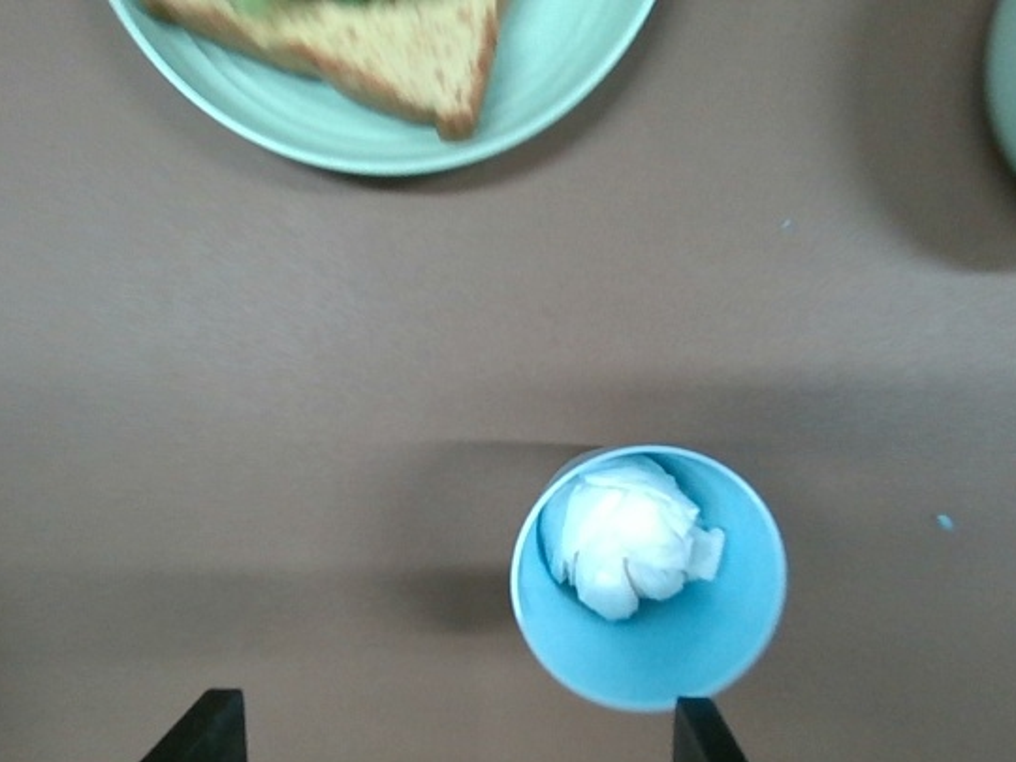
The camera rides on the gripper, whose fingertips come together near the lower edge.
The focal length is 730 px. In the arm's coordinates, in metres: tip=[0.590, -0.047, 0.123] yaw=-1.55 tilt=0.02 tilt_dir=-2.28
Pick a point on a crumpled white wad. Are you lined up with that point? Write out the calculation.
Crumpled white wad: pixel (629, 544)
Going straight down, the gripper lands at: (476, 584)
Gap right in the picture ≈ 0.054 m
Gap up in the picture ≈ 0.024 m
Picture right, in the arm's axes = (cos(yaw), sin(yaw)) = (cos(-1.55), sin(-1.55)) = (0.021, -1.000)
Picture up, in the arm's axes = (-sin(yaw), cos(yaw)) = (1.000, 0.021)
Move = gap right * picture right + gap up * picture up = 0.054 * (0.021, -1.000) + 0.024 * (1.000, 0.021) = (0.025, -0.053) m
Target = tip + move = (0.590, -0.047) + (0.025, -0.053) = (0.615, -0.100) m
Distance to move = sqrt(0.025^2 + (-0.053)^2) = 0.059 m
Lined up (within 0.02 m)? 0.059 >= 0.02, so no
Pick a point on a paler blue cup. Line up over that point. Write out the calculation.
Paler blue cup: pixel (651, 653)
Going straight down, the gripper lands at: (476, 584)
Gap right in the picture ≈ 0.058 m
Gap up in the picture ≈ -0.009 m
Picture right, in the arm's axes = (cos(yaw), sin(yaw)) = (cos(-1.55), sin(-1.55)) = (0.021, -1.000)
Picture up, in the arm's axes = (-sin(yaw), cos(yaw)) = (1.000, 0.021)
Move = gap right * picture right + gap up * picture up = 0.058 * (0.021, -1.000) + (-0.009) * (1.000, 0.021) = (-0.008, -0.058) m
Target = tip + move = (0.590, -0.047) + (-0.008, -0.058) = (0.582, -0.105) m
Distance to move = sqrt((-0.008)^2 + (-0.058)^2) = 0.059 m
Lined up already (within 0.02 m)? 0.059 >= 0.02, so no
